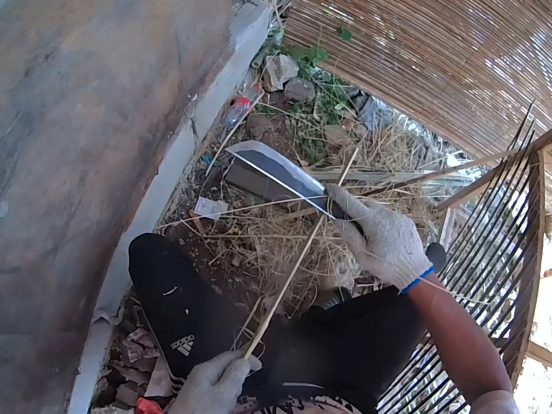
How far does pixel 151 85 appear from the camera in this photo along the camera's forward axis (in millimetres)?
561

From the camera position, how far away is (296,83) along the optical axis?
117.8 centimetres

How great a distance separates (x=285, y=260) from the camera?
97.7cm

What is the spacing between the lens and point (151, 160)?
70.2 cm

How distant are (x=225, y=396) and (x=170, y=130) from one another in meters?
0.648

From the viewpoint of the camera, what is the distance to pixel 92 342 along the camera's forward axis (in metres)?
0.623

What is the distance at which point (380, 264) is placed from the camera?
1.305 ft

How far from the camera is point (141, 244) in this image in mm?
550

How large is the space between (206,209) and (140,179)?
343 millimetres

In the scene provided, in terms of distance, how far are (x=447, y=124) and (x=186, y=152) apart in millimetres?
1086

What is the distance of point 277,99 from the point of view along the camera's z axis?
115.9 cm

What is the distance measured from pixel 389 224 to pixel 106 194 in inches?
20.34

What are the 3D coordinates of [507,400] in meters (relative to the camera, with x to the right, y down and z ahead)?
(0.287, 0.246, 0.245)

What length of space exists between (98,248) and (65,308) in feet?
0.501

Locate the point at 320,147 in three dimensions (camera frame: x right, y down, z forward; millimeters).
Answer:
(171, -231, 1164)

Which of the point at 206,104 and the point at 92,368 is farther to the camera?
the point at 206,104

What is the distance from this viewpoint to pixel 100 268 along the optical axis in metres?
0.604

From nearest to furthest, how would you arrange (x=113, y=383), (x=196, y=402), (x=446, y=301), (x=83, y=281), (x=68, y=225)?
(x=196, y=402)
(x=446, y=301)
(x=68, y=225)
(x=83, y=281)
(x=113, y=383)

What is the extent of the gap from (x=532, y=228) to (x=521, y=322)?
0.802ft

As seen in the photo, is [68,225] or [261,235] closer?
[68,225]

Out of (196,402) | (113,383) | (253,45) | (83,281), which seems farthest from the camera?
(253,45)

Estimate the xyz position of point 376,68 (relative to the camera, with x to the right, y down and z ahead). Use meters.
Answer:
(0.407, -0.568, 1.119)
